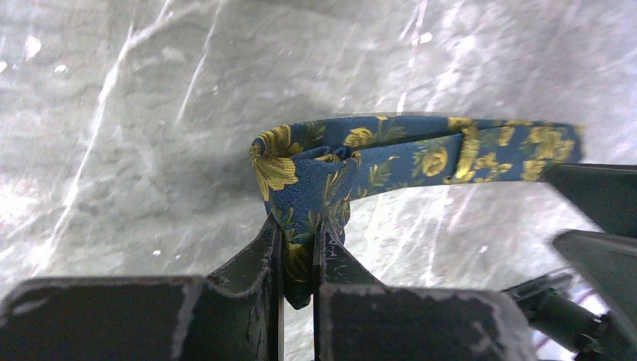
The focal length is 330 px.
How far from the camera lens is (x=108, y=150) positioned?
142mm

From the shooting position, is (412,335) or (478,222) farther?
(478,222)

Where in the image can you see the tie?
(421,150)

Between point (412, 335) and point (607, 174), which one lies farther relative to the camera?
point (607, 174)

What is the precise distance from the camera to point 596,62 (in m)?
0.347

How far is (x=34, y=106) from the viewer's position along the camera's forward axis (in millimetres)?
125

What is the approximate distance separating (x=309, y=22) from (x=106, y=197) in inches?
5.19

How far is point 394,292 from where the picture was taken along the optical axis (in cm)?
3.4

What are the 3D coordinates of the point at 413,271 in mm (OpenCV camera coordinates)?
(88, 82, 297)

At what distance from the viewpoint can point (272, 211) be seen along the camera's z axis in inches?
4.73

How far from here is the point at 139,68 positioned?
0.452 feet

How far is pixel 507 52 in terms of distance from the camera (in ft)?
0.860

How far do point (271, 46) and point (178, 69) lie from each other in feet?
0.154

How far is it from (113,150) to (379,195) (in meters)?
0.169

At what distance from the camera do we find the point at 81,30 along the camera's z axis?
0.124m

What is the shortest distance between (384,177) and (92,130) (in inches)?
6.63

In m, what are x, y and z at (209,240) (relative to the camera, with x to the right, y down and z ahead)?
(-0.060, 0.032, 0.182)

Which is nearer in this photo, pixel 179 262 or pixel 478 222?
pixel 179 262
